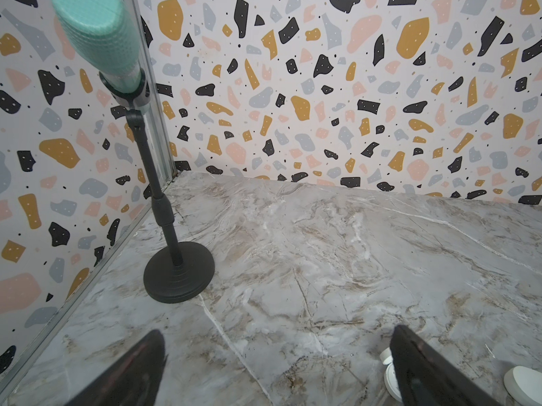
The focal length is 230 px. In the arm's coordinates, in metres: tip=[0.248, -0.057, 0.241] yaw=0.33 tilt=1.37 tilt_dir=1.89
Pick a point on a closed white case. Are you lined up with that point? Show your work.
Closed white case: at (535, 385)
Spot straight below the gripper: below the image
Gap right in the image ≈ 0.334 m
Gap up in the image ≈ 0.053 m
Image right, in the arm's axes = (cos(yaw), sin(yaw)) = (cos(0.33), sin(0.33)) = (0.946, 0.324)
Image up, in the arm's axes = (-sin(yaw), cos(yaw)) = (-0.324, 0.946)
Move = gap right × image right + gap up × image up = 0.334 × (0.946, 0.324) + 0.053 × (-0.324, 0.946) = (0.299, 0.158) m
Goal = tip + move = (0.248, -0.057) + (0.299, 0.158) = (0.547, 0.101) m
Length of the move = √(0.299² + 0.158²) = 0.338 m
Lined up (within 0.02 m)? 0.338 ≥ 0.02, so no
